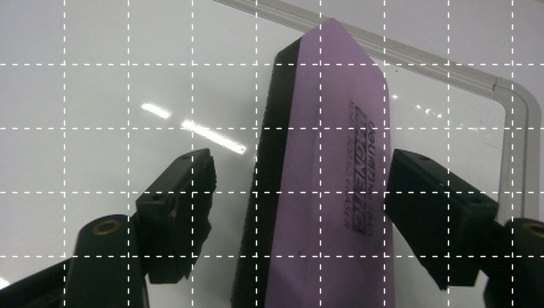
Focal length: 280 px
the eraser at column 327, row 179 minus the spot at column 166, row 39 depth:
-79 millimetres
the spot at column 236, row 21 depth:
172 millimetres
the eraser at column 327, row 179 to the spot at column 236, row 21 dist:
131 millimetres
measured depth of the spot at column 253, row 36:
168 millimetres
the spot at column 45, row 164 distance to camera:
130 millimetres
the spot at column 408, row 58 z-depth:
166 millimetres
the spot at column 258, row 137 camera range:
141 millimetres
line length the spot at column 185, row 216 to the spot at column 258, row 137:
75 millimetres
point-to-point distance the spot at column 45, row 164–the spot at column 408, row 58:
202 millimetres
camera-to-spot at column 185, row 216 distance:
72 millimetres
